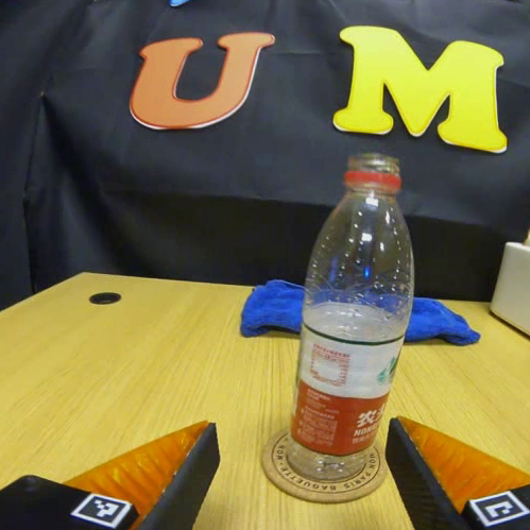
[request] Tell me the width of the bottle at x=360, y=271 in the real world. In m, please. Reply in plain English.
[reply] The breadth of the bottle at x=360, y=271 is about 0.051 metres.
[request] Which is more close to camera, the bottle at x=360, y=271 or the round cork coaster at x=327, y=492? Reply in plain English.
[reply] From the camera's viewpoint, the closer of the bottle at x=360, y=271 and the round cork coaster at x=327, y=492 is the bottle.
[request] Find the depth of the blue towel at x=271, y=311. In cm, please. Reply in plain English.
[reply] In camera coordinates, the blue towel at x=271, y=311 has a depth of 46.0 centimetres.
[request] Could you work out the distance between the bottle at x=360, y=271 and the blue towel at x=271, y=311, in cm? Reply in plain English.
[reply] The real-world distance between the bottle at x=360, y=271 and the blue towel at x=271, y=311 is approximately 32.1 centimetres.
